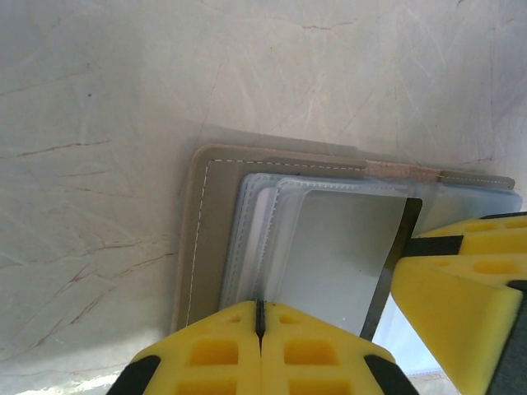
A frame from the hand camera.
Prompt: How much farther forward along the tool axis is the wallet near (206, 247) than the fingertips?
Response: roughly 0.6 centimeters

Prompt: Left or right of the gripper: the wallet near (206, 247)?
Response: left

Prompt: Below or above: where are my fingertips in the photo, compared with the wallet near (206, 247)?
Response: below

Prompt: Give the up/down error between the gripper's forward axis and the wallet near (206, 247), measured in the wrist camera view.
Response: 2.2 centimeters up

